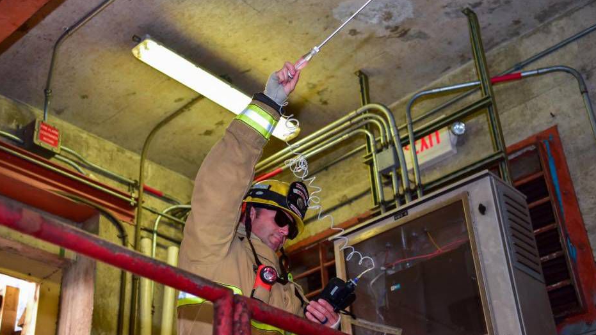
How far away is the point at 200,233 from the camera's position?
10.6 ft

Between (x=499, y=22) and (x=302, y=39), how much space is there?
1579 millimetres

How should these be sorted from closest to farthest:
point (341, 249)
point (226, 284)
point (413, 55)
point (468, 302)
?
1. point (226, 284)
2. point (468, 302)
3. point (341, 249)
4. point (413, 55)

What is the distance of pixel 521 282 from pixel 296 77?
1738mm

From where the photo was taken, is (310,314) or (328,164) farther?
(328,164)

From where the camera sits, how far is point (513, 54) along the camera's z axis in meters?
5.88

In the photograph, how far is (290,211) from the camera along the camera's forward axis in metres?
3.94

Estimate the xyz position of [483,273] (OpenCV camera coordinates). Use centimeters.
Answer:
(107, 61, 413)

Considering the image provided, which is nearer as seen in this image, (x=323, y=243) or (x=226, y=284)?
(x=226, y=284)

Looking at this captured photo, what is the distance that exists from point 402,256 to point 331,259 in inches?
65.9

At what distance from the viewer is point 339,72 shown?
6187 millimetres

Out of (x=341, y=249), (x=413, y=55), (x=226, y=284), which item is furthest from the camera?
(x=413, y=55)

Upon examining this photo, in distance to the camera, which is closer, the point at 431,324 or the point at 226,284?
the point at 226,284

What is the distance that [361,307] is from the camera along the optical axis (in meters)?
4.90

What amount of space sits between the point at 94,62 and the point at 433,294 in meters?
3.29

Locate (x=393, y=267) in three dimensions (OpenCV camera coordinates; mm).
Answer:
(635, 667, 4795)

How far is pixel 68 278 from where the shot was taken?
595cm

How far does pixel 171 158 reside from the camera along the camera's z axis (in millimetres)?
7131

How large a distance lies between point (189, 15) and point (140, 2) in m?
0.37

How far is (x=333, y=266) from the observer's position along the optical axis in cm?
635

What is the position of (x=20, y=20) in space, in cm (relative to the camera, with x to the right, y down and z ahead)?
(-172, -92, 449)

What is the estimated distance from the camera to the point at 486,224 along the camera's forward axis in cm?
424

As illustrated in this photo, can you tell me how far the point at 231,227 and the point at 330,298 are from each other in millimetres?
697
